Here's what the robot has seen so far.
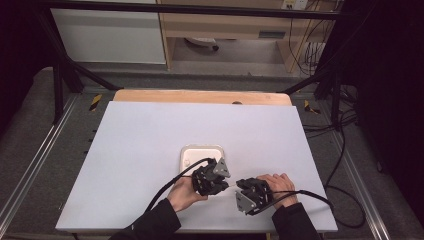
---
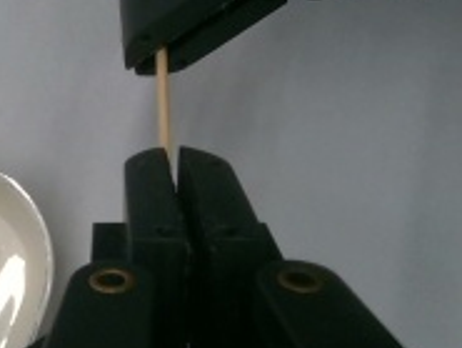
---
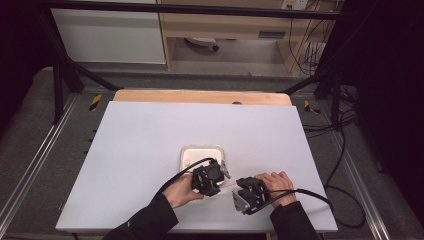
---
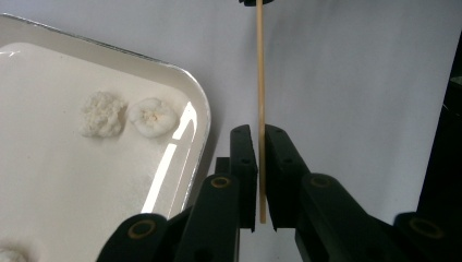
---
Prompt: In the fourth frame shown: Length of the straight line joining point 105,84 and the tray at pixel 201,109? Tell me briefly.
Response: I get 2.4 inches.

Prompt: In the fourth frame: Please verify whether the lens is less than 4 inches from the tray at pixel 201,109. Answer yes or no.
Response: no

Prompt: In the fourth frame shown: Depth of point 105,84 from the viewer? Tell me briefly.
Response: Around 5.5 inches.

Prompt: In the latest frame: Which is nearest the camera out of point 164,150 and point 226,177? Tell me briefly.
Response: I'd say point 226,177.

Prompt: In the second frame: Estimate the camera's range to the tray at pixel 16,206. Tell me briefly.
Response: About 5.6 inches from the camera.

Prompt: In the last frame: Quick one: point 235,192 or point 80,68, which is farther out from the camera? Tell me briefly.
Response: Point 80,68 is deeper.

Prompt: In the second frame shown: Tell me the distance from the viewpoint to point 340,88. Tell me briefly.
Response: It's 7.4 inches away.

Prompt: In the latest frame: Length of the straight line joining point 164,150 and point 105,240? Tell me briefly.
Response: Best guess: 2.4 inches.

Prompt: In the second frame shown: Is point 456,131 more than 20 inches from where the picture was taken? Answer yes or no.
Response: no

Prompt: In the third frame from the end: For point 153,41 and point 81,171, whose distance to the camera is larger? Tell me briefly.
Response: Point 81,171 is further away.

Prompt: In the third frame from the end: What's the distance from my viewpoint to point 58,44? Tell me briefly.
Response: It's roughly 6.8 inches from the lens.

